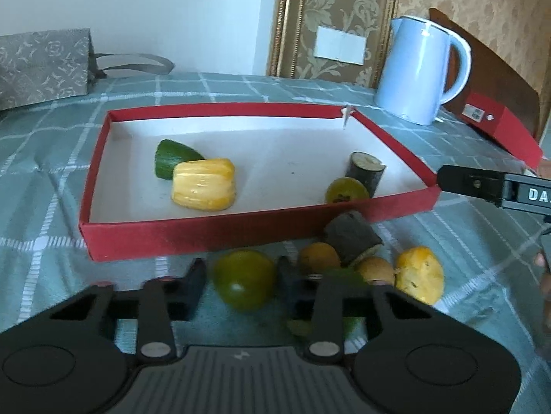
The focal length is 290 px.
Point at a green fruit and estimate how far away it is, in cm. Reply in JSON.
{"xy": [243, 279], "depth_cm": 13.4}
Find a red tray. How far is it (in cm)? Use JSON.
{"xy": [204, 232], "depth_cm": 17.4}
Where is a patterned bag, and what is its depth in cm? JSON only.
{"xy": [28, 63], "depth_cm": 34.4}
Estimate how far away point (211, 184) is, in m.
0.211
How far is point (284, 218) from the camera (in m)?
0.184
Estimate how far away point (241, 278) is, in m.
0.134
